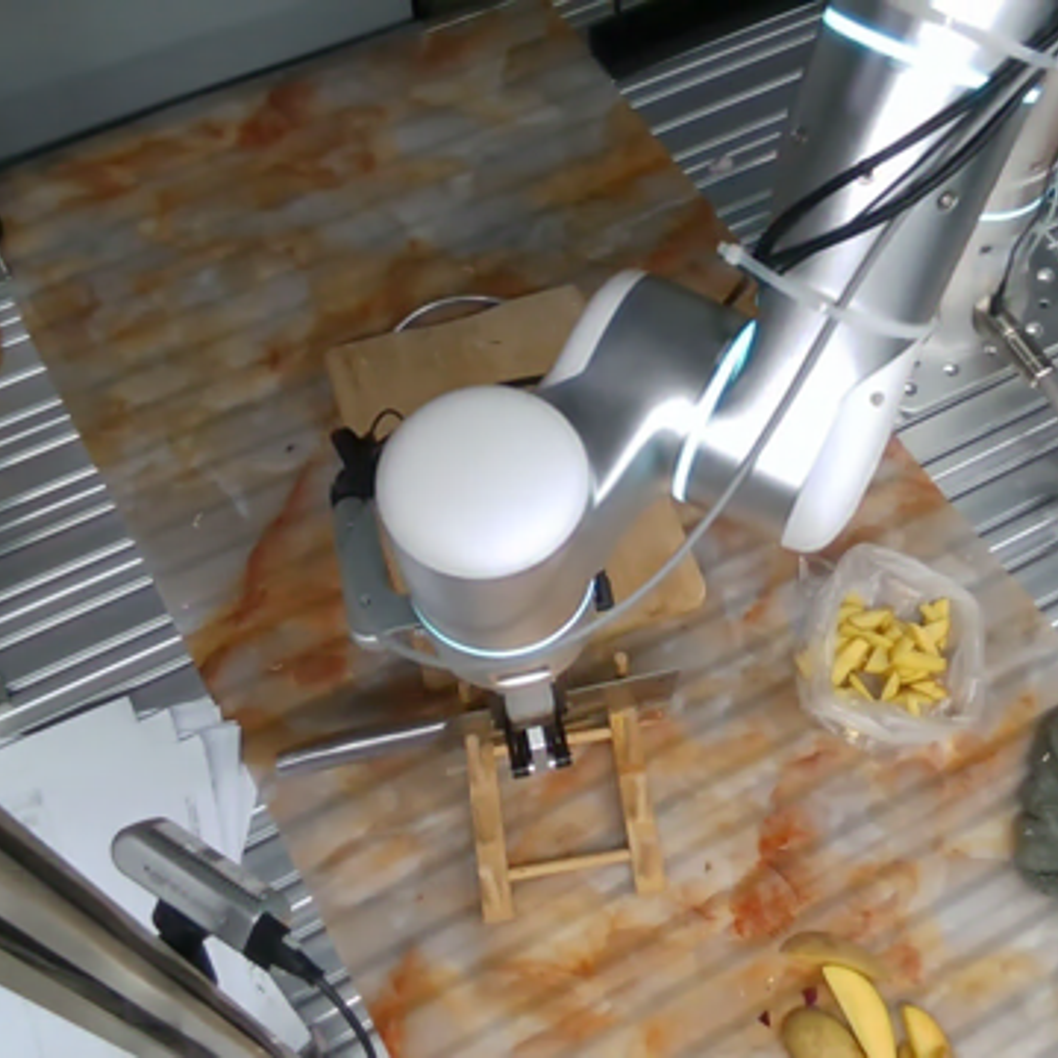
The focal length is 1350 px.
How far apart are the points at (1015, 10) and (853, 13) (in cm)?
6.6
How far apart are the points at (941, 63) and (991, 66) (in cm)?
2.1
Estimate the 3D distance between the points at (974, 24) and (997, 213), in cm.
55.0
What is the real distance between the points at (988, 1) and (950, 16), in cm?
1.6
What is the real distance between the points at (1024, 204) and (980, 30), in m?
0.553
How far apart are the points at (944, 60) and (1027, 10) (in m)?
0.038
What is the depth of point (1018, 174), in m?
1.041
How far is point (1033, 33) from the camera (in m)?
0.559
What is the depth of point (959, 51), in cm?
55.5
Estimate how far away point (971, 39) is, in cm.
55.3
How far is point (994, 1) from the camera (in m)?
0.546
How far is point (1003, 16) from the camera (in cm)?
55.0
